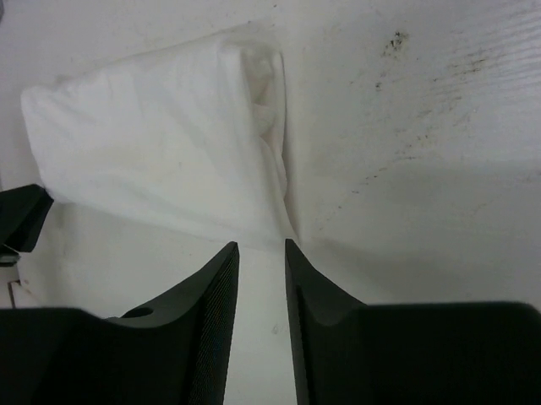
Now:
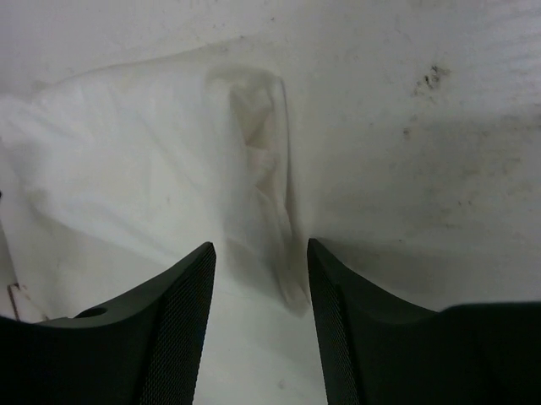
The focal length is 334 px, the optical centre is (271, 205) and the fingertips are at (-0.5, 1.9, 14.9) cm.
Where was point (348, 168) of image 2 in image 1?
[333, 120]
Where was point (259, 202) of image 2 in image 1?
[261, 149]
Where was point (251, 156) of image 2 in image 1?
[256, 112]
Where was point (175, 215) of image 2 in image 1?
[186, 181]
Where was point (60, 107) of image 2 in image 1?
[84, 94]
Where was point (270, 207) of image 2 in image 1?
[270, 154]
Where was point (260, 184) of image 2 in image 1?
[263, 135]
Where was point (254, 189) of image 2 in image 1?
[257, 138]
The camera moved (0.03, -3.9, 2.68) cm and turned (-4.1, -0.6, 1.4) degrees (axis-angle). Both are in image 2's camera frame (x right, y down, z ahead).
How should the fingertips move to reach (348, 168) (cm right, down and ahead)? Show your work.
Match in image 1: (333, 120)
Lens distortion: small
With the camera's turn undone = (333, 120) rotated by (4.1, 0.6, -1.4) degrees = (336, 92)
Parallax in y = 92 - 168 = -76 px
Pixels from centre = 92 - 205 = -113 px
Depth = (focal length * move down - pixels from centre * move ahead) / parallax = (334 * (-3.9) - (-113) * 2.68) / (-76) = (-1302.6 - (-302.84)) / (-76) = -999.76 / (-76) = 13.2 cm
Right of the camera = (x - centre x) * depth / focal length = (348 - 271) * 13.2 / 334 = 3.0 cm
Down from the camera = (y - centre y) * depth / focal length = (168 - 205) * 13.2 / 334 = -1.5 cm
Offset = (right, down, depth) - fingertips = (3.0, -1.5, 13.2) - (-0.5, 1.9, 14.9) = (3.5, -3.4, -1.7) cm
Between the fingers? no
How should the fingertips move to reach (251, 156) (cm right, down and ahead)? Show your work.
Match in image 1: (256, 112)
Lens distortion: small
With the camera's turn undone = (256, 112) rotated by (4.1, 0.6, -1.4) degrees = (257, 86)
Parallax in y = 86 - 156 = -70 px
Pixels from centre = 86 - 205 = -119 px
Depth = (focal length * move down - pixels from centre * move ahead) / parallax = (334 * (-3.9) - (-119) * 2.68) / (-70) = (-1302.6 - (-318.92)) / (-70) = -983.68 / (-70) = 14.1 cm
Right of the camera = (x - centre x) * depth / focal length = (251 - 271) * 14.1 / 334 = -0.8 cm
Down from the camera = (y - centre y) * depth / focal length = (156 - 205) * 14.1 / 334 = -2.1 cm
Offset = (right, down, depth) - fingertips = (-0.8, -2.1, 14.1) - (-0.5, 1.9, 14.9) = (-0.3, -4.0, -0.8) cm
Between the fingers? no
